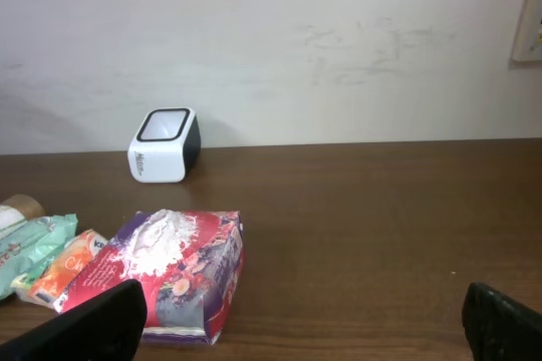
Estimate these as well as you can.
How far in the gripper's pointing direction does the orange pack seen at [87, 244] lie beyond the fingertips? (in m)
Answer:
The orange pack seen at [87, 244] lies ahead of the gripper tips, along the gripper axis, by 0.187 meters.
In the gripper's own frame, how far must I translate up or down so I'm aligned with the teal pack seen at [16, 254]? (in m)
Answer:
The up/down move of the end effector in its own frame that lines it up with the teal pack seen at [16, 254] is 0.134 meters down.
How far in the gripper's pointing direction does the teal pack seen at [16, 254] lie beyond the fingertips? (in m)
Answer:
The teal pack seen at [16, 254] lies ahead of the gripper tips, along the gripper axis, by 0.193 meters.
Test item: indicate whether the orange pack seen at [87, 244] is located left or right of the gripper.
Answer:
In this image, the orange pack seen at [87, 244] sits on the gripper's left.
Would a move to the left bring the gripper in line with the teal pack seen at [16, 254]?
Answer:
Yes.
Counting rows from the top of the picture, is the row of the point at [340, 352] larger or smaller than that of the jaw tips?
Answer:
The row number is larger for the point at [340, 352].
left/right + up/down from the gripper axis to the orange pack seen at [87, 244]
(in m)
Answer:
In the gripper's frame, pointing the fingers straight at the orange pack seen at [87, 244] calls for a shift of 0.210 meters left and 0.117 meters down.
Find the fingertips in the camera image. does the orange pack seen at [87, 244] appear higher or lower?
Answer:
In the camera image, the orange pack seen at [87, 244] appears higher than the fingertips.
